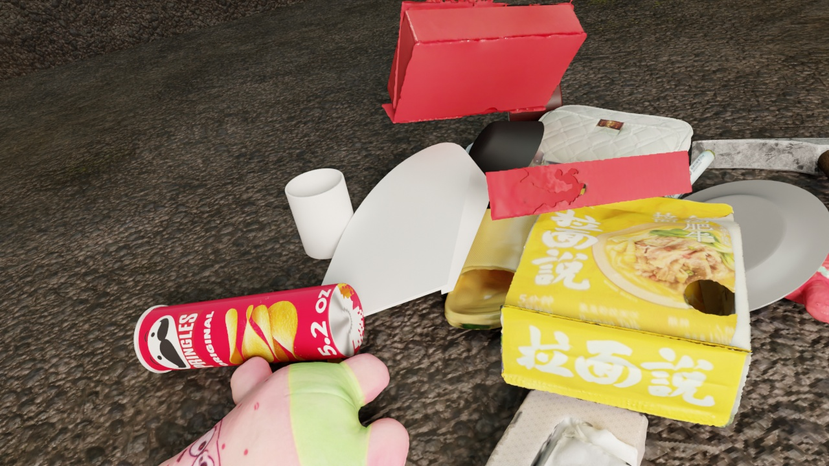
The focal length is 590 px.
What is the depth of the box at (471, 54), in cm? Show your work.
Edge pixels: (393, 58), (573, 58)
True span: about 24.4 cm
Span in the image = 573 - 393 = 180 px
Distance from the camera = focal length * true span / span in the image = 590 * 24.4 / 180 = 80.0 cm
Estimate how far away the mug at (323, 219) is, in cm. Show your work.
Edge pixels: (303, 173), (331, 258)
True span: about 11.6 cm
Span in the image = sqrt((331 - 303)^2 + (258 - 173)^2) = 89 px
Distance from the camera = focal length * true span / span in the image = 590 * 11.6 / 89 = 76.9 cm
